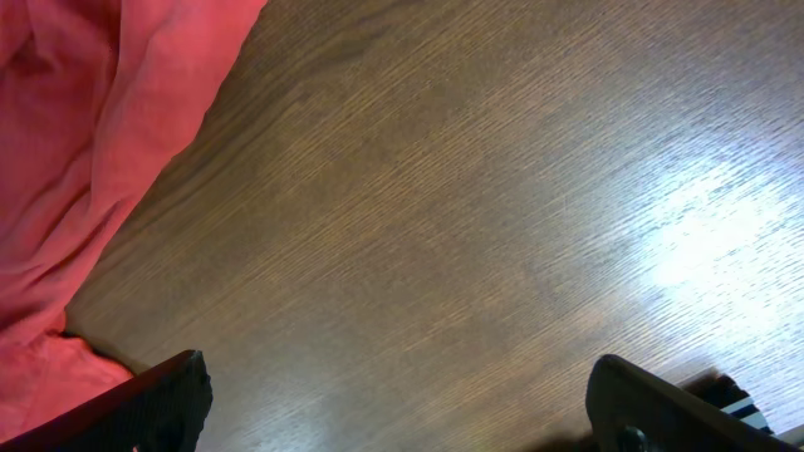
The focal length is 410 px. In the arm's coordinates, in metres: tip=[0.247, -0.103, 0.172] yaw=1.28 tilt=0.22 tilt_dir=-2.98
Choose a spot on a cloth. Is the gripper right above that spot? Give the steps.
Cloth: pixel (116, 67)
Spot straight below the gripper: (426, 213)
Gap right in the image: about -0.207 m
Gap up in the image: about 0.096 m
Image right, in the arm's axes = (cos(yaw), sin(yaw)) = (cos(1.28), sin(1.28)) = (0.287, 0.958)
Image up, in the arm's axes = (-sin(yaw), cos(yaw)) = (-0.958, 0.287)
Move = gap right * image right + gap up * image up = -0.207 * (0.287, 0.958) + 0.096 * (-0.958, 0.287) = (-0.151, -0.171) m
Goal = tip + move = (0.247, -0.103) + (-0.151, -0.171) = (0.096, -0.274) m
Length of the move = sqrt((-0.151)^2 + (-0.171)^2) = 0.228 m
Lined up (within 0.02 m)? 0.228 >= 0.02, so no
